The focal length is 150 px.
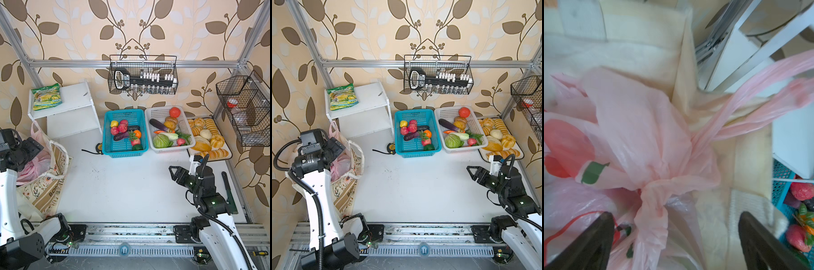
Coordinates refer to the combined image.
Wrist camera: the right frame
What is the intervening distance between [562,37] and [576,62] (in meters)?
0.021

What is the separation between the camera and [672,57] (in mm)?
153

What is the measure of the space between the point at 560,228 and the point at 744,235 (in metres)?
0.140

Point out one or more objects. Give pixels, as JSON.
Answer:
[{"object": "pink plastic bag", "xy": [639, 144]}]

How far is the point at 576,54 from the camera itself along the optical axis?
0.140 m

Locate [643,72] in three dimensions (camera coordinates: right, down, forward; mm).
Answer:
(-38, -63, 160)

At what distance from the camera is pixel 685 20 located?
132 mm

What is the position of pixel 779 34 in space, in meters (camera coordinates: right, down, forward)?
(0.087, -0.082, 0.132)

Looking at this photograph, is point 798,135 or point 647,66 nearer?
point 647,66

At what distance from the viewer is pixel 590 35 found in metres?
0.131

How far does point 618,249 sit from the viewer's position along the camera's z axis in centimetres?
12.1

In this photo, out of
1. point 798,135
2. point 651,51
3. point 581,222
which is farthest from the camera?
point 798,135

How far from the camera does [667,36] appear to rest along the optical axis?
139 millimetres

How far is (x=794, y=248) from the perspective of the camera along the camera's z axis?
17.23 inches

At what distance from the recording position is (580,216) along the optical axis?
0.126 metres

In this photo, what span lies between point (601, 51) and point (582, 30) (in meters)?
0.020

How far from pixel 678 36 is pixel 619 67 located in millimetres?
65

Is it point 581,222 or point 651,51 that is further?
point 651,51
